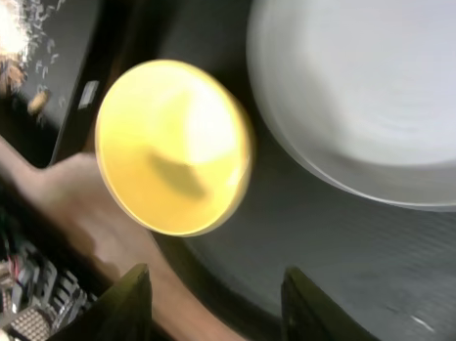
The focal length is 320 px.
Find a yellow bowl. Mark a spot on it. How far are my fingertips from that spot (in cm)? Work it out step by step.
Where the fingertips would meet: pixel (210, 281), depth ~ 9.5 cm
Yellow bowl: pixel (173, 140), depth ~ 26.8 cm
Forward = object depth - fingertip depth = 26.8 - 9.5 = 17.3 cm
Right of the fingertips ~ -3.2 cm
Down from the fingertips ~ -5.6 cm
Distance = sqrt(forward**2 + right**2 + down**2) = sqrt(17.3**2 + (-3.2)**2 + (-5.6)**2) = 18.5 cm
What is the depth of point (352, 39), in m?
0.20
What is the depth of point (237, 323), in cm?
27.7
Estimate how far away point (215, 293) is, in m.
0.28
